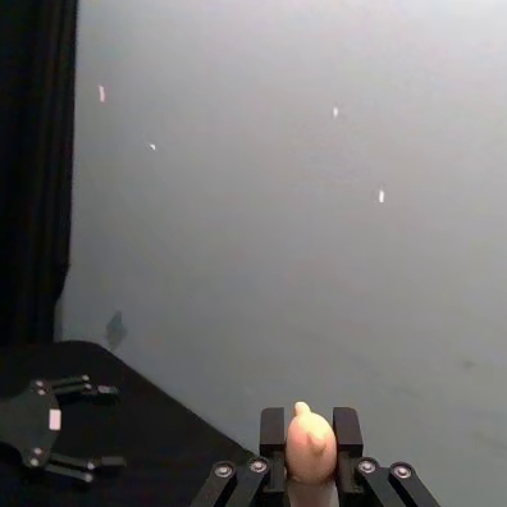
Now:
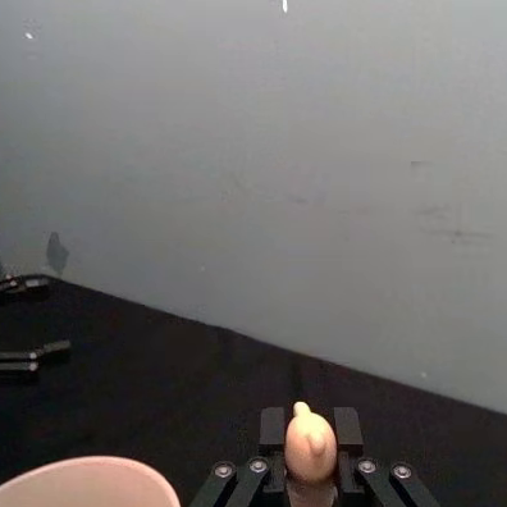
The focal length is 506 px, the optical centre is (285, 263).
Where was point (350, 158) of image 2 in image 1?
[409, 341]
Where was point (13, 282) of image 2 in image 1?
[88, 384]
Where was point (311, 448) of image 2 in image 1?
moved
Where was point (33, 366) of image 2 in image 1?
[89, 478]
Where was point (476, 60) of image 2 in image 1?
out of view
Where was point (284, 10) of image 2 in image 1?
[380, 200]
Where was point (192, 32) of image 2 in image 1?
[294, 190]
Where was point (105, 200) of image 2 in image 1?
[175, 300]
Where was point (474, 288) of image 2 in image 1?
[502, 499]
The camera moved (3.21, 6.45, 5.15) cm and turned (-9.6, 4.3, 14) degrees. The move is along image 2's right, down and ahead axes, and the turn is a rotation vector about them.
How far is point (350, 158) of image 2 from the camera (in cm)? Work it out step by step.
Same point in image 1: (409, 341)
Lens distortion: small
Corrected for the turn = (409, 341) rotated by (9.6, -4.3, -14) degrees = (374, 229)
Parallax in y = 229 - 158 = 71 px
Pixels from centre = 229 - 263 = -34 px
Depth = (focal length · move down - pixels from centre · move ahead) / parallax = (506 · 6.45 - (-34) · 5.15) / 71 = (3263.7 - (-175.1)) / 71 = 3438.8 / 71 = 48.4 cm
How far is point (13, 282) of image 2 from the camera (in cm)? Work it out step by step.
Same point in image 1: (88, 384)
Lens distortion: small
Corrected for the turn = (88, 384) rotated by (9.6, -4.3, -14) degrees = (76, 348)
Parallax in y = 348 - 282 = 66 px
Pixels from centre = 348 - 263 = 85 px
Depth = (focal length · move down - pixels from centre · move ahead) / parallax = (506 · 6.45 - 85 · 5.15) / 66 = (3263.7 - 437.75) / 66 = 2825.95 / 66 = 42.8 cm
